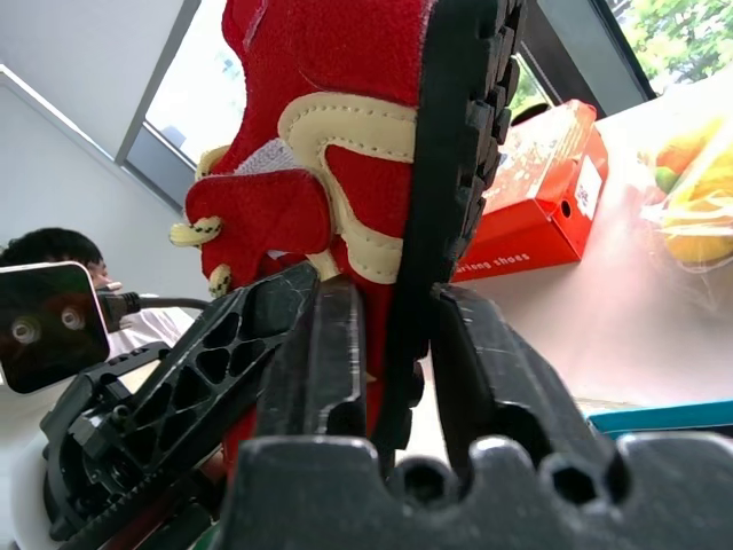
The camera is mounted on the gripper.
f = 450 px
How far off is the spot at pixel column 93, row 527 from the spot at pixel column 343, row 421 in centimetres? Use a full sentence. A straight line from the spot at pixel column 343, row 421 to the spot at pixel column 93, row 527 would be 9.1 cm long.
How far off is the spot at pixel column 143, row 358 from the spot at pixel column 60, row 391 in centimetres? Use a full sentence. A straight line from the spot at pixel column 60, row 391 to the spot at pixel column 143, row 358 would be 2.6 cm long.
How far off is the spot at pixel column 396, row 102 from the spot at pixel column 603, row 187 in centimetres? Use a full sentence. A straight line from the spot at pixel column 603, row 187 to the spot at pixel column 396, row 102 would be 45.3 cm long.
